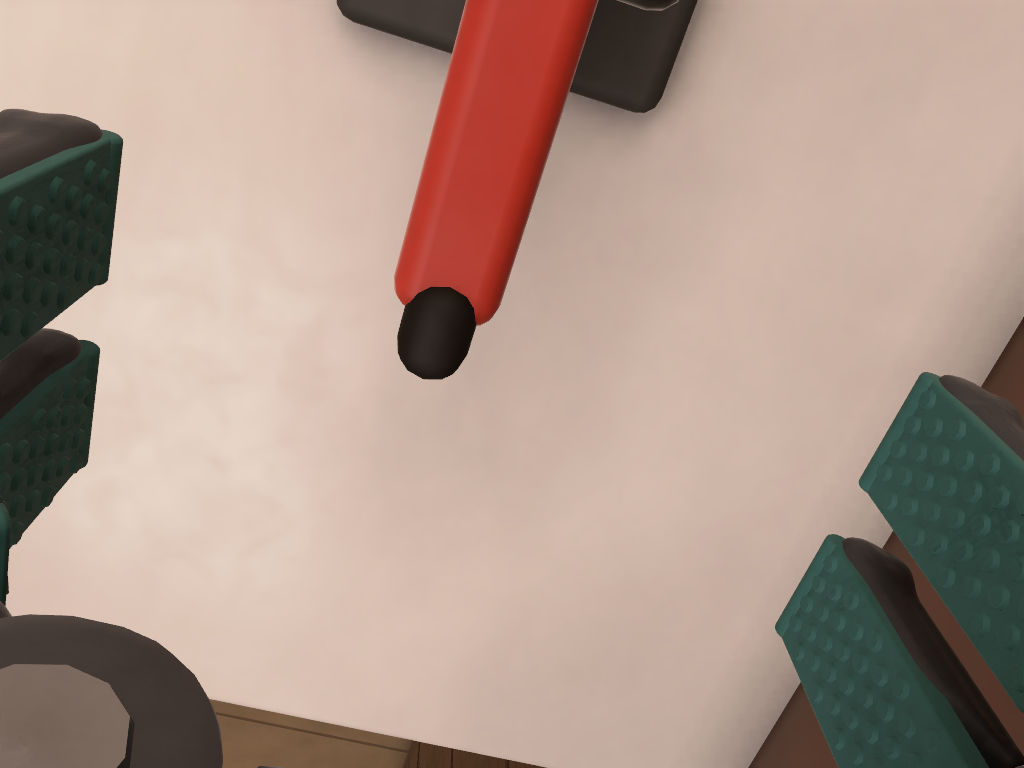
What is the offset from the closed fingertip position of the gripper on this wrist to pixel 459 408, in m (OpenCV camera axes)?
(-0.021, 0.006, 0.255)

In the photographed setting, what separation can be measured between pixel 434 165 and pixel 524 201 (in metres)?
0.024

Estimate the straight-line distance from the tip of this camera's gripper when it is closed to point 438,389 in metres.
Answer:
0.252

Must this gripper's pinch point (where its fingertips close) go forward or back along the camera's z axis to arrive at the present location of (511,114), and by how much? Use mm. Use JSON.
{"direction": "forward", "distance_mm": 83}

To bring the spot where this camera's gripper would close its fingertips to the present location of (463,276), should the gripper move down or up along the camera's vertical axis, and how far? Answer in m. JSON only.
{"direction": "up", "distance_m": 0.033}

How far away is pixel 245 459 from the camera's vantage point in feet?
1.292

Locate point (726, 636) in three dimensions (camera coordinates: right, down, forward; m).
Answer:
(0.109, 0.128, 0.445)

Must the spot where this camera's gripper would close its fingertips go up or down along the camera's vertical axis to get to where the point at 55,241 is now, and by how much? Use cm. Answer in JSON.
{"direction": "up", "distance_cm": 2.1}

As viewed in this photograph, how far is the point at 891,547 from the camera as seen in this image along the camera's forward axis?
1.360ft

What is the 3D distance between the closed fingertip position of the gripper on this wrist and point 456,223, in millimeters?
106

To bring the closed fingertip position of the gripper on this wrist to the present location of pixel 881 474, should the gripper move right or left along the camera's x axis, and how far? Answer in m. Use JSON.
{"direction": "right", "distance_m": 0.056}

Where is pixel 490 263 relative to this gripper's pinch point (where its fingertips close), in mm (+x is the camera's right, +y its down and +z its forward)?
(-3, -36, 100)

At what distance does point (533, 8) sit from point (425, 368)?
93mm

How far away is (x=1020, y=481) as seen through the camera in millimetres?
103

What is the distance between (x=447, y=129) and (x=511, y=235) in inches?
1.22

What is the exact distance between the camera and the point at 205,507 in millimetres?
405

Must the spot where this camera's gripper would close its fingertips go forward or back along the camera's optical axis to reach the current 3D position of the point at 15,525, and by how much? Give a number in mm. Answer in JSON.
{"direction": "back", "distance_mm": 19}

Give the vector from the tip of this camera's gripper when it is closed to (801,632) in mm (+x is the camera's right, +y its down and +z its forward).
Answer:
(48, 35, 11)

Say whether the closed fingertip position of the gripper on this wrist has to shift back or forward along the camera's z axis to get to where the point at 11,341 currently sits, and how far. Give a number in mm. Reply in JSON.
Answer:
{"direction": "back", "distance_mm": 34}

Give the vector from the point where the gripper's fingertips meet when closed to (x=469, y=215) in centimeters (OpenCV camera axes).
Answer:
(-0.9, -4.7, 9.4)
